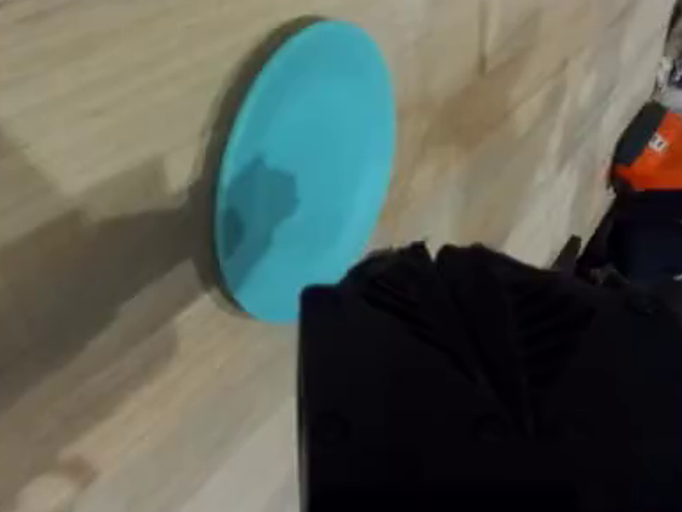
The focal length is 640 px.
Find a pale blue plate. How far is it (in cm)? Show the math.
Position in the image: (309, 155)
Edges: (261, 317), (351, 24)
Size in pixels = √((351 − 261)² + (317 − 24)²) = 307 px
Physical size ≈ 11.2 cm
Distance from the camera = focal length × physical size ÷ size in pixels = 640 × 11.2 ÷ 307 = 23.3 cm
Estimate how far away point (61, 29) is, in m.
0.150
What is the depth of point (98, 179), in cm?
17.0
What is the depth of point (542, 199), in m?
0.592
